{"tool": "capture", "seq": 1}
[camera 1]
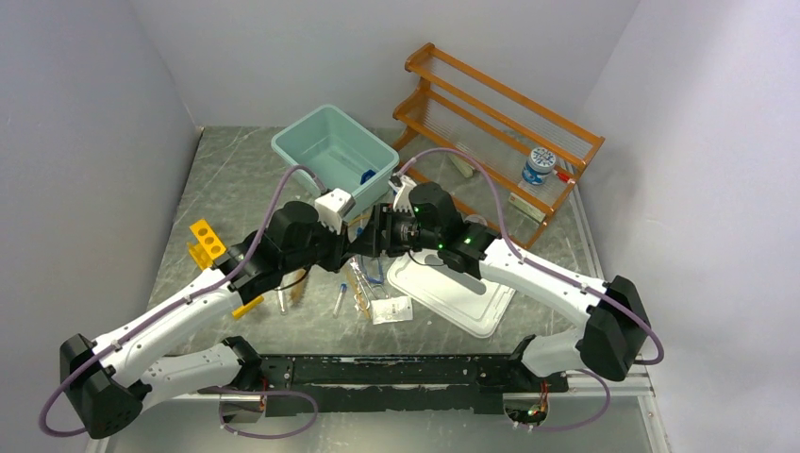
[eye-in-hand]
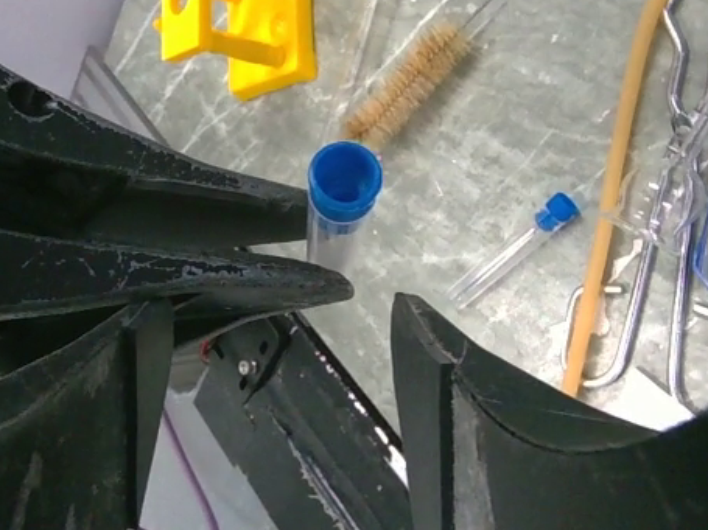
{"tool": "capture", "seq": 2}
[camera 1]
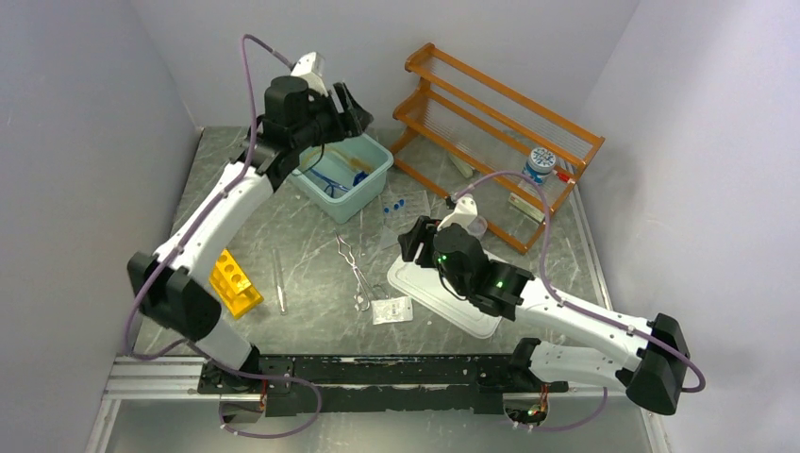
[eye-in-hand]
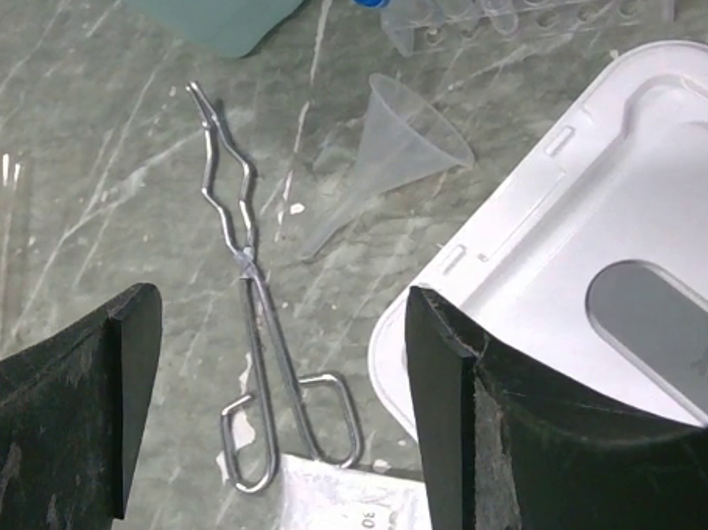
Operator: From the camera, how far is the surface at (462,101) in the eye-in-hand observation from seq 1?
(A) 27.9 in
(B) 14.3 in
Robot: B
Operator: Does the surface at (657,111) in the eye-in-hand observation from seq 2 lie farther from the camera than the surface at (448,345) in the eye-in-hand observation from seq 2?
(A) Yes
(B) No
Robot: A
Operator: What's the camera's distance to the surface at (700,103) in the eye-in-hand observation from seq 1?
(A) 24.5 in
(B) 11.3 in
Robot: B
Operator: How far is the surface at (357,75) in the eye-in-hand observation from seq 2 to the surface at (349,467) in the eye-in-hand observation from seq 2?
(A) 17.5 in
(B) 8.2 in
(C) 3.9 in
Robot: B
